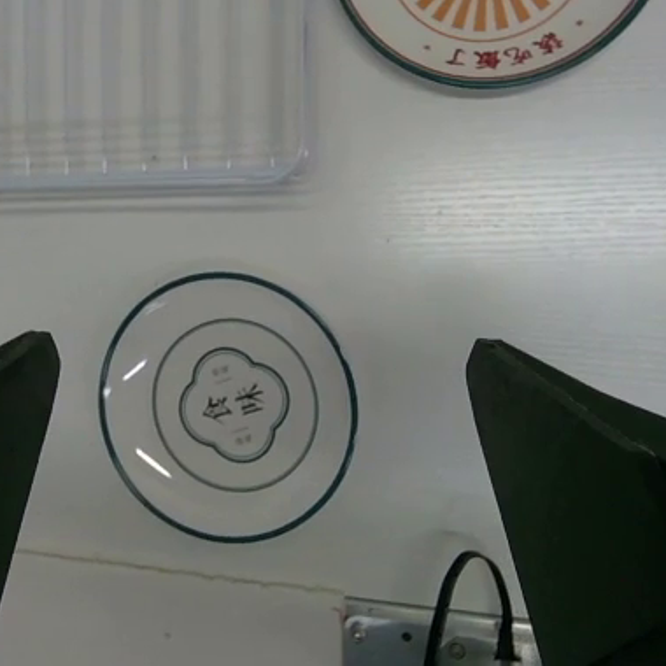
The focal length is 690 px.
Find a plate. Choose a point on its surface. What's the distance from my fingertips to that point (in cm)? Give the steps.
Where the fingertips would meet: pixel (255, 354), depth ≈ 14.9 cm
Plate: pixel (226, 384), depth ≈ 47.7 cm
Forward = object depth − fingertip depth = 47.7 − 14.9 = 32.8 cm
Right of the fingertips ≈ -2.6 cm
Down from the fingertips ≈ 6.9 cm
Straight-line distance = √(forward² + right² + down²) = √(32.8² + (-2.6)² + 6.9²) = 33.6 cm
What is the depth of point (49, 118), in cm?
51.1
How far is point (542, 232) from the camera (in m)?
0.425
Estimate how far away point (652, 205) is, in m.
0.410
